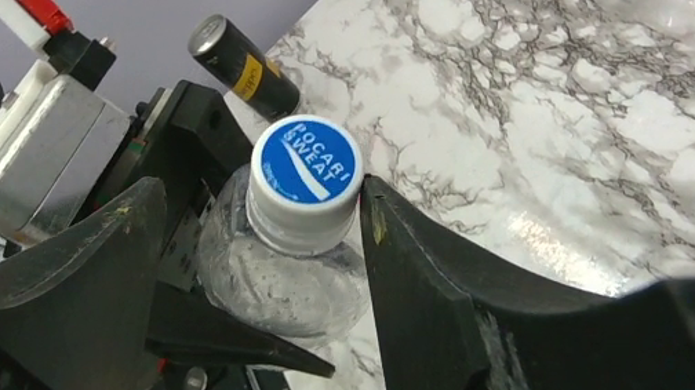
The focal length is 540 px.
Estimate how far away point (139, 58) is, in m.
0.728
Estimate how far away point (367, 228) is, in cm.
13.4
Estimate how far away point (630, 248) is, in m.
0.362
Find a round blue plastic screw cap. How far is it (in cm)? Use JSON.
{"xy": [308, 163], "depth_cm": 14.2}
